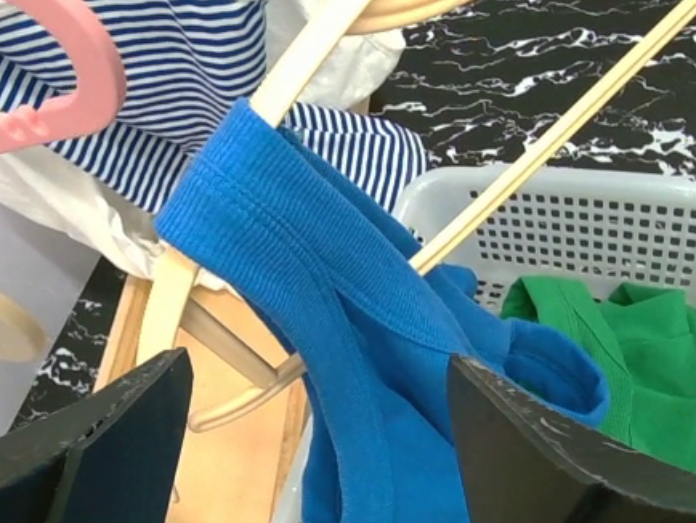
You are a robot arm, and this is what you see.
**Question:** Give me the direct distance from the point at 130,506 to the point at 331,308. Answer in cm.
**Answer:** approx. 10 cm

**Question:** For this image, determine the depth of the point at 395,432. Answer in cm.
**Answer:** approx. 23 cm

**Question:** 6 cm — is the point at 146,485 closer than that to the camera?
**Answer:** no

